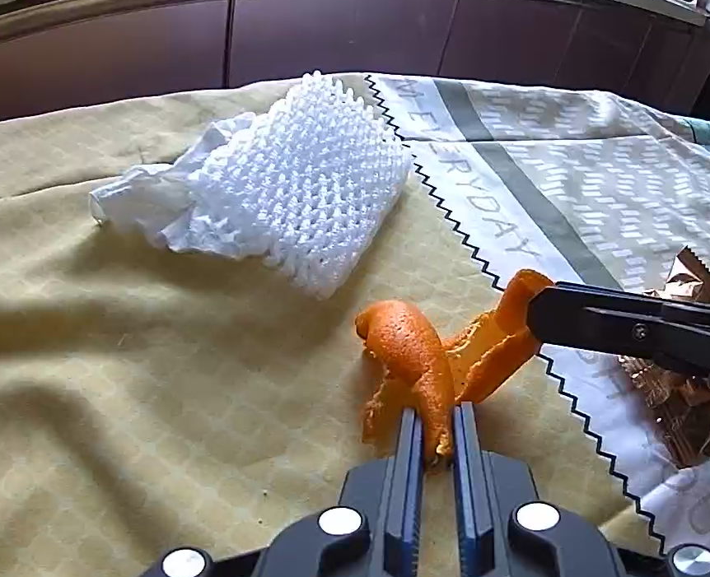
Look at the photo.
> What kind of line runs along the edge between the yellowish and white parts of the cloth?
A dark zigzag line runs along that edge.
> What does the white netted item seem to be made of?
Soft foam netting
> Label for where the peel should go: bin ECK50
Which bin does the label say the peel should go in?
The peel should go in bin ECK50.
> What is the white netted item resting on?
It is resting on the yellowish part of a patterned cloth.
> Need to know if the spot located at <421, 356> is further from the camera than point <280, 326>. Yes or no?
No.
